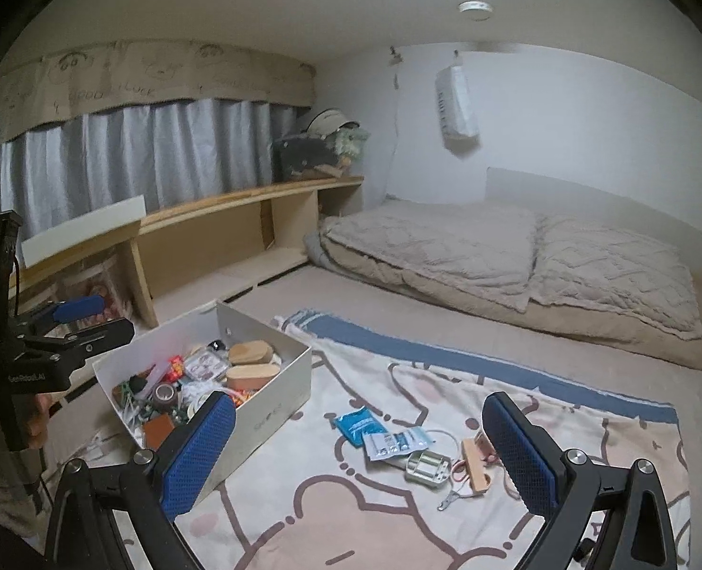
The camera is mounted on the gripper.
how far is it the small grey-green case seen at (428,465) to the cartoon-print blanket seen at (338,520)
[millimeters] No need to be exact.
Around 146 mm
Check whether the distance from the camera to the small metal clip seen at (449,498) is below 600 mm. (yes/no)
Yes
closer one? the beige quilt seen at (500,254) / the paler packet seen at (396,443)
The paler packet
